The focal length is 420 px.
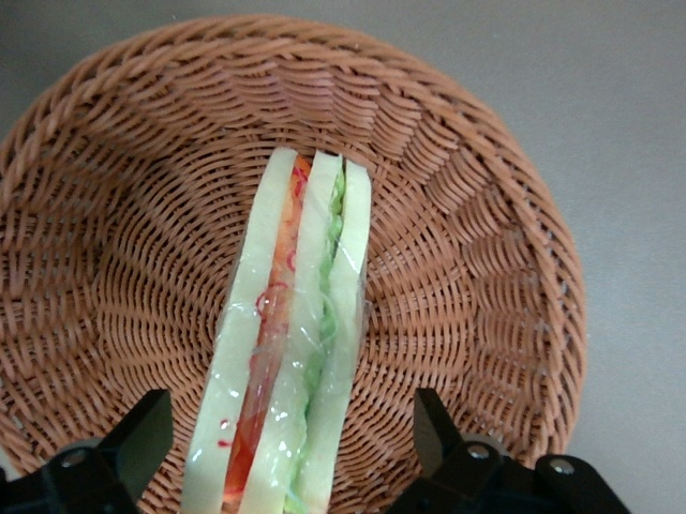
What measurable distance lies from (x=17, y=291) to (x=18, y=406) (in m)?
0.060

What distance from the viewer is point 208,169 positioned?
0.216 meters

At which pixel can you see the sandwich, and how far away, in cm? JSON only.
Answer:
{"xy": [292, 354], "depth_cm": 13.9}

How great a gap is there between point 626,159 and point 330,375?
186 millimetres

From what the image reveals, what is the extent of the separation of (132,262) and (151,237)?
0.019m

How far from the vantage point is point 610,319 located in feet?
0.746

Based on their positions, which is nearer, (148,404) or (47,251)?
(148,404)

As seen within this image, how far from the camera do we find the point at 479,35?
20.4cm

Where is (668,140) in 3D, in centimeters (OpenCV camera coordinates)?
(16.1, -6.1, 20.7)

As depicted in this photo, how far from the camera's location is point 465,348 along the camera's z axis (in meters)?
0.223

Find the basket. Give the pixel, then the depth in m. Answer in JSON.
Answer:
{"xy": [450, 214], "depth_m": 0.204}

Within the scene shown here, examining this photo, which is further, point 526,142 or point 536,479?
point 526,142

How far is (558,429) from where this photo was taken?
0.607 feet

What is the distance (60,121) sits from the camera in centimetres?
17.5

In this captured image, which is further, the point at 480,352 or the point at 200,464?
the point at 480,352

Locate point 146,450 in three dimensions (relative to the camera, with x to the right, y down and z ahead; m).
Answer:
(-0.061, 0.058, 0.126)

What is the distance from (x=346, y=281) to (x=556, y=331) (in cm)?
9.3

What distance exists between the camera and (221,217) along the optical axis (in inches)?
8.74

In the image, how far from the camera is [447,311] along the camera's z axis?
21.9 centimetres
